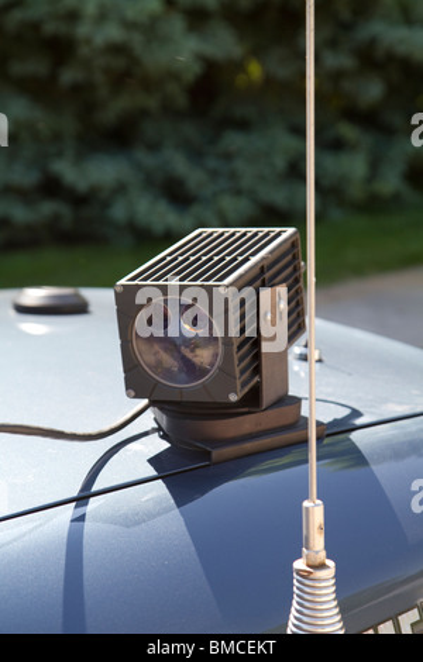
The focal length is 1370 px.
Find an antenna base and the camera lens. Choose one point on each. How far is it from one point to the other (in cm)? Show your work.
Antenna base: at (315, 600), depth ≈ 75.5 cm
Camera lens: at (176, 342), depth ≈ 89.0 cm
Difference in the image plane ≈ 16.2 cm
Depth difference = 89.0 - 75.5 = 13.5 cm
Distance = sqrt(difference in the image plane^2 + depth difference^2) = sqrt(16.2^2 + 13.5^2) = 21.1 cm
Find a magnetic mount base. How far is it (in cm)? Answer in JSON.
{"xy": [236, 428], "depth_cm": 90.7}
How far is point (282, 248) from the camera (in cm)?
93.9
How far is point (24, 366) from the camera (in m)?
1.06
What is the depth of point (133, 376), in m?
0.91
